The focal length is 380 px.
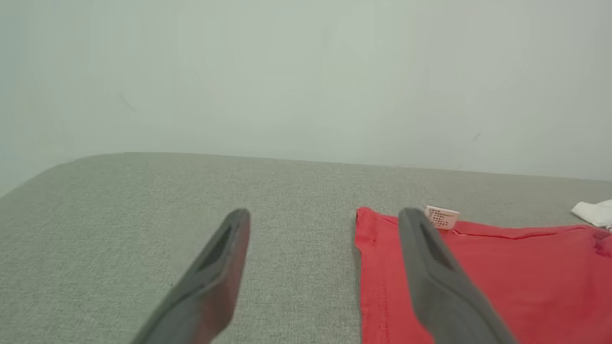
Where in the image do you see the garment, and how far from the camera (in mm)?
(556, 316), 229 mm

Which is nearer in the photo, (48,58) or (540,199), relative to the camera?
(540,199)

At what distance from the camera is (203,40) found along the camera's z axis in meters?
0.59

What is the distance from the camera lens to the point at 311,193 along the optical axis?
0.38 meters

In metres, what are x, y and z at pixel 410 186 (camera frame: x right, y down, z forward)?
(0.115, 0.015, 0.403)

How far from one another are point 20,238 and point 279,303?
238mm

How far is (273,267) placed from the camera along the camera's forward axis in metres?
0.27

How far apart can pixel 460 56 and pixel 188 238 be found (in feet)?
1.60

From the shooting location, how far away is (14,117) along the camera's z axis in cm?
64.7

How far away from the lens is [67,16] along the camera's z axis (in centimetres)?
58.1

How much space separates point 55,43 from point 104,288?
0.51 metres

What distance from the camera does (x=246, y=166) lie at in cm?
44.6

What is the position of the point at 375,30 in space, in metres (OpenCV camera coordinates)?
(0.104, -0.210, 0.571)

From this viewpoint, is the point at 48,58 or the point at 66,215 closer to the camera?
the point at 66,215

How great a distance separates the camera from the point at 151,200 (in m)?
0.36

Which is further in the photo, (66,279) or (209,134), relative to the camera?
(209,134)

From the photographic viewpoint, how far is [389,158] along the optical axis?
644mm

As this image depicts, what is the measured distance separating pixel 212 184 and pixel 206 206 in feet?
0.16
